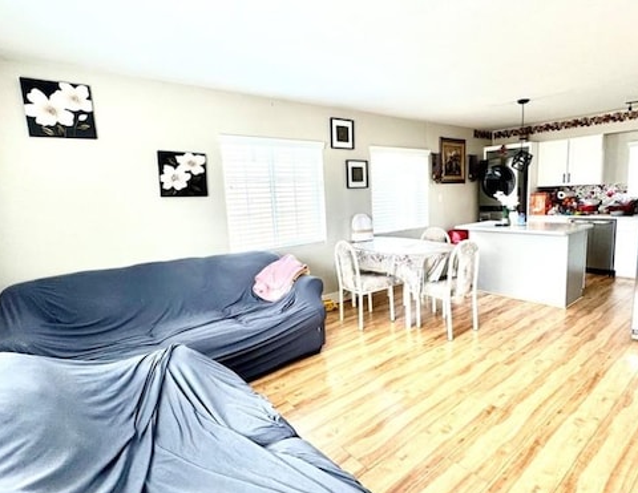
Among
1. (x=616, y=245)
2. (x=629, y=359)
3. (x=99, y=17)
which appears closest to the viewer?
(x=99, y=17)

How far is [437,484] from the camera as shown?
160 cm

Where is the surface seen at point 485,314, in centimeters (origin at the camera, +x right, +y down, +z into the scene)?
(184, 74, 365)

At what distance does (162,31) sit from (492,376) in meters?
3.24

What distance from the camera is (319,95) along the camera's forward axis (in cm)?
362

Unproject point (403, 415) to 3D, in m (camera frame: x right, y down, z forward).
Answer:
(0.54, 1.06, 2.12)

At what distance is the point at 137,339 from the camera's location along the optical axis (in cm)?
249

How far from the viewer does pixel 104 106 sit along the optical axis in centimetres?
283

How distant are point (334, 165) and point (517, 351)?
9.25 ft

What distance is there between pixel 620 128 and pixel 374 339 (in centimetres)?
506

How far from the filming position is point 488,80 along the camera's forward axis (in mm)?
3256

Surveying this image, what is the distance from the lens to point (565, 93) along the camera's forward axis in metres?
3.78

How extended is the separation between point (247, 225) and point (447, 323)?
2270 millimetres

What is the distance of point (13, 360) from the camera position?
1306 millimetres

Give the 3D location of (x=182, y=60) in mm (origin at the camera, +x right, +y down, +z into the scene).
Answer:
(-1026, -1416, 2610)

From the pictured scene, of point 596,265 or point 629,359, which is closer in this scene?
point 629,359

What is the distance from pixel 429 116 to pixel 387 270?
2.74 m

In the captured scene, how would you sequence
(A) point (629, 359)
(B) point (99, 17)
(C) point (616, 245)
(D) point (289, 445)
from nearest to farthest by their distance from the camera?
(D) point (289, 445) → (B) point (99, 17) → (A) point (629, 359) → (C) point (616, 245)

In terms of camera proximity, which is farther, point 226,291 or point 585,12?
point 226,291

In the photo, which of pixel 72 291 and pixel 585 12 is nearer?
pixel 585 12

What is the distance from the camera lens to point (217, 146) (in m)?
3.41

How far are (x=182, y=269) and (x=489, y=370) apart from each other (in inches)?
105

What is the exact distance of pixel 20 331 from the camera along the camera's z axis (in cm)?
221
